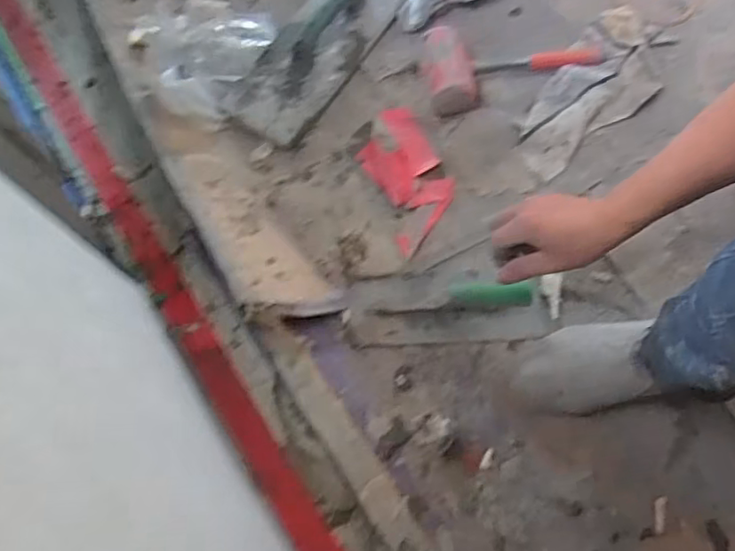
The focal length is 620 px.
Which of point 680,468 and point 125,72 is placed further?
point 125,72

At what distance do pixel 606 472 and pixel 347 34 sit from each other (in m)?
0.740

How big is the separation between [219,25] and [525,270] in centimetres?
66.1

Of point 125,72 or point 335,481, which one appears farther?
point 125,72

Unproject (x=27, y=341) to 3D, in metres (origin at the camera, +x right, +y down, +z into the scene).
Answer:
(-0.209, 0.040, 0.391)

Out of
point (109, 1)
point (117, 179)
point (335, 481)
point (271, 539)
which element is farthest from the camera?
point (109, 1)

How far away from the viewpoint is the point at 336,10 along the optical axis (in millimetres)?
968

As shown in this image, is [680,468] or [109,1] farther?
[109,1]

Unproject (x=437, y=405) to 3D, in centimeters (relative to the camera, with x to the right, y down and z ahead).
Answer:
(9.0, 16.4, 78.5)

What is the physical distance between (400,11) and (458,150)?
0.936 feet

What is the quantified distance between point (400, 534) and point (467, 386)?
0.196 m

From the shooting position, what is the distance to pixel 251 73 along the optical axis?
0.985 metres

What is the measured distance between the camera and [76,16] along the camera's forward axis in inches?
40.07

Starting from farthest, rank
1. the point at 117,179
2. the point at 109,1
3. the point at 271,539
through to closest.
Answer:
1. the point at 109,1
2. the point at 117,179
3. the point at 271,539

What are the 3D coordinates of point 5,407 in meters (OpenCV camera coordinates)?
(-0.177, 0.064, 0.314)

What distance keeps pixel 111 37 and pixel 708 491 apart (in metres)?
1.072

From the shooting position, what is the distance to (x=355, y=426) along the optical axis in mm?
764

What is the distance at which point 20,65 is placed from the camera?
101.8 centimetres

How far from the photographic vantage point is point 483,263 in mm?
841

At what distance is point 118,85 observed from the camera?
3.185 ft

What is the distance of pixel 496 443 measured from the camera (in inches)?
29.89

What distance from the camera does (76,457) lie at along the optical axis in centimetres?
35.9

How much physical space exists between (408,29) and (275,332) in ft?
1.805
